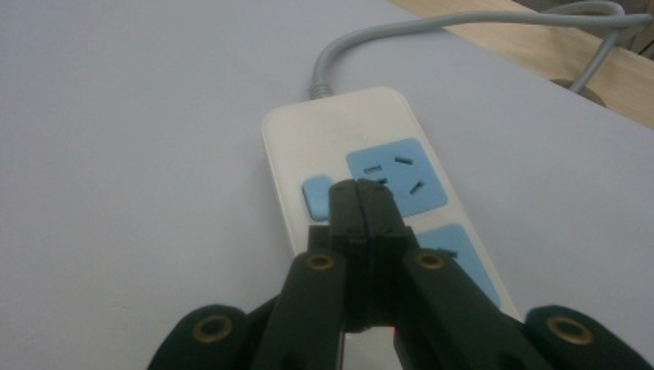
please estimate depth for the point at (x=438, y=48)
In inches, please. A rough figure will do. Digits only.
9
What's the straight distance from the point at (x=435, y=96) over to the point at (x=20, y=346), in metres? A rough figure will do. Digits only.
0.23
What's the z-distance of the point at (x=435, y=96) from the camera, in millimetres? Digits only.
199
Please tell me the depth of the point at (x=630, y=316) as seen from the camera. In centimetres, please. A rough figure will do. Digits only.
15
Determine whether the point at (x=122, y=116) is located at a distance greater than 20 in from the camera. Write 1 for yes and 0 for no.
0
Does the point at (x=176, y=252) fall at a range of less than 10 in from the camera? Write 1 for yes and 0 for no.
1
